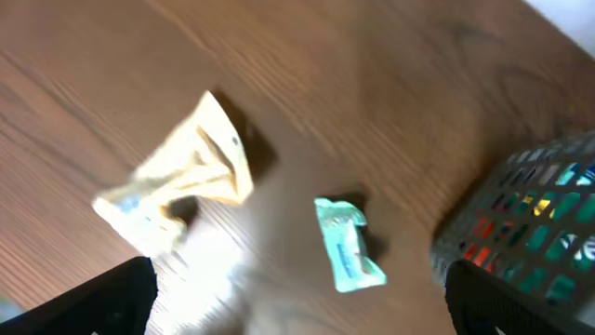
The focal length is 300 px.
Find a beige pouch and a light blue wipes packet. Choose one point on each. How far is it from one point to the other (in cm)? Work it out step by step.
Beige pouch: pixel (197, 164), depth ~ 38.3 cm
Light blue wipes packet: pixel (358, 274), depth ~ 38.0 cm
Offset across the image ~ 24.7 cm
Depth offset = 38.3 - 38.0 = 0.3 cm
Total distance = sqrt(offset across the image**2 + depth offset**2) = sqrt(24.7**2 + 0.3**2) = 24.7 cm
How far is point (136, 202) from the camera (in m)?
0.374
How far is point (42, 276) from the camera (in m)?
0.420
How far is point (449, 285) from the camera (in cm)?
9.3
